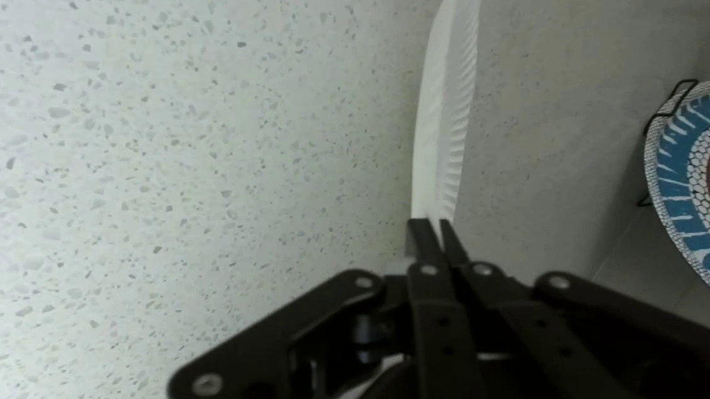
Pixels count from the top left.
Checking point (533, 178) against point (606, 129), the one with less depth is point (533, 178).
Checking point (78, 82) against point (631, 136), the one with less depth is point (78, 82).
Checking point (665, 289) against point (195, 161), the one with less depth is point (195, 161).
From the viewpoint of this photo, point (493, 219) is 41.9 cm away.
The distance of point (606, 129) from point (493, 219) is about 23.5 cm.
